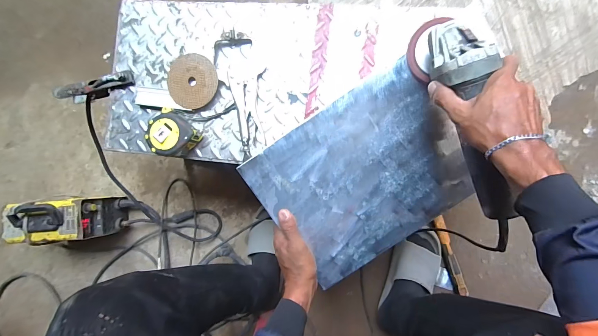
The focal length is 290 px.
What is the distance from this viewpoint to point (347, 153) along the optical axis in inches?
18.15

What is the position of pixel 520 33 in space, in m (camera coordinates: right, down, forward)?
(0.577, -0.350, 0.748)

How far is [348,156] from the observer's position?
0.46 m

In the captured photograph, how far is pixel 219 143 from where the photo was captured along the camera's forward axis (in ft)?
1.76

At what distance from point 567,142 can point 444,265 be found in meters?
0.45

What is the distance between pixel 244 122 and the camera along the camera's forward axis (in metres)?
0.52

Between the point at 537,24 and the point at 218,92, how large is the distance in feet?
2.70

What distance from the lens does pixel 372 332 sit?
2.544 ft

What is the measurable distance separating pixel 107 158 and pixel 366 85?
2.652ft

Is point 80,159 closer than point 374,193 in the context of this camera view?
No

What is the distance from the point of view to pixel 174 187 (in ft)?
2.81

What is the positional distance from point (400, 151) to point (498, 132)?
0.15 meters

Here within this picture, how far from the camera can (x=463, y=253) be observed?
0.77m

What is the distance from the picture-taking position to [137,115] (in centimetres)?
55.6

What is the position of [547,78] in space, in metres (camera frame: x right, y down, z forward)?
(0.642, -0.231, 0.741)

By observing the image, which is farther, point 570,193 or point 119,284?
point 119,284

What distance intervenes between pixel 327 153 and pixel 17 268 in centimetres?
105.9

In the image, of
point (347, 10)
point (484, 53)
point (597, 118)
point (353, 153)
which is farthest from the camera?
point (597, 118)

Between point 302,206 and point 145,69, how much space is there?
1.331ft

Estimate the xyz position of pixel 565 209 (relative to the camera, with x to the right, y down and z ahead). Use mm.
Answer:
(252, 39, 272)

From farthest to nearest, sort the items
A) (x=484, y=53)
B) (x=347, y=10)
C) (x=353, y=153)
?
(x=347, y=10), (x=353, y=153), (x=484, y=53)

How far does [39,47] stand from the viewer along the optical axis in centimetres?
87.5

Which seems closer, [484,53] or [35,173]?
[484,53]
